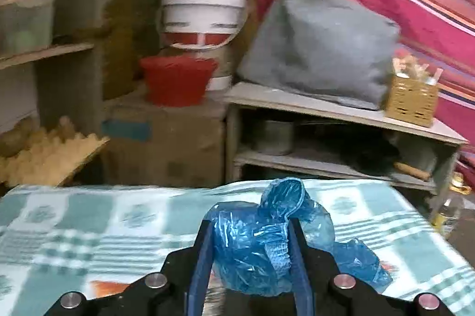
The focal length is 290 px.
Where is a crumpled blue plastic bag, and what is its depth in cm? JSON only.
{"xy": [264, 247], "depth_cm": 11.4}
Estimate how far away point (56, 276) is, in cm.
25.3
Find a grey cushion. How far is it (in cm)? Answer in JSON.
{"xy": [318, 49], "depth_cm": 79.2}
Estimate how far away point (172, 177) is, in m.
0.761
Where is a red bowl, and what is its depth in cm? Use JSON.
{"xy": [178, 79], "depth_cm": 73.4}
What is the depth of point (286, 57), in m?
0.882
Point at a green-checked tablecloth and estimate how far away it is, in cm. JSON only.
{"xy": [64, 233], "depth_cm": 31.7}
